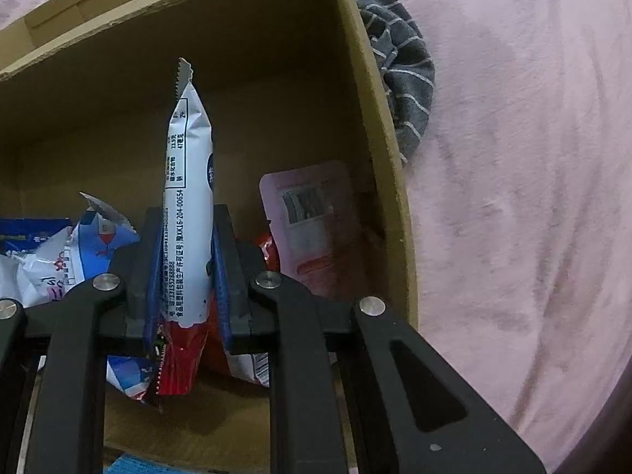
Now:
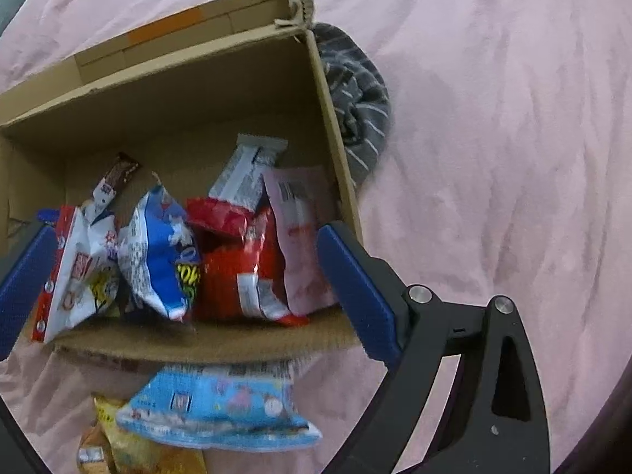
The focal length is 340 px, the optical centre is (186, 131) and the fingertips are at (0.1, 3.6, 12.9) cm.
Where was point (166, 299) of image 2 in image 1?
[123, 370]
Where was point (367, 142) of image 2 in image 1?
[408, 125]
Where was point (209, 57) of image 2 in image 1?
[178, 2]
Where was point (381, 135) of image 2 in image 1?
[425, 112]
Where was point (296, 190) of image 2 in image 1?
[308, 204]
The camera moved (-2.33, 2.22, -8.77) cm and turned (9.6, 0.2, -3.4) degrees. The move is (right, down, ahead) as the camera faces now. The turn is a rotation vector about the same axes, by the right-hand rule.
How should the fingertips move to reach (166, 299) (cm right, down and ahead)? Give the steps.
Same point in image 1: (123, 370)
Lens distortion: too large to triangulate
Depth by eye: about 18.8 cm
Right of the camera: about -1.2 cm
Down from the camera: about 10.2 cm
Offset = (right, down, depth) - fingertips = (-1.2, 10.2, 18.8) - (0.1, 3.6, 12.9) = (-1.3, 6.6, 5.9) cm
Between the fingers? no
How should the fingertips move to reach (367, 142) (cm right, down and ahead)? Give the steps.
Same point in image 1: (408, 125)
Lens distortion: noticeable, but triangulation still works here
Without the rotation = (408, 125) rotated by (-9.6, -0.2, 3.4) degrees = (408, 196)
Disparity in y = 196 - 142 = 54 px
Pixels from centre = 196 - 131 = 65 px
Depth = (focal length * move down - pixels from centre * move ahead) / disparity = (340 * 2.22 - 65 * (-8.77)) / 54 = (754.8 - (-570.05)) / 54 = 1324.85 / 54 = 24.5 cm
Right of the camera: about 14.6 cm
Down from the camera: about 0.9 cm
Offset = (right, down, depth) - fingertips = (14.6, 0.9, 24.5) - (0.1, 3.6, 12.9) = (14.5, -2.7, 11.6) cm
Between the fingers? no
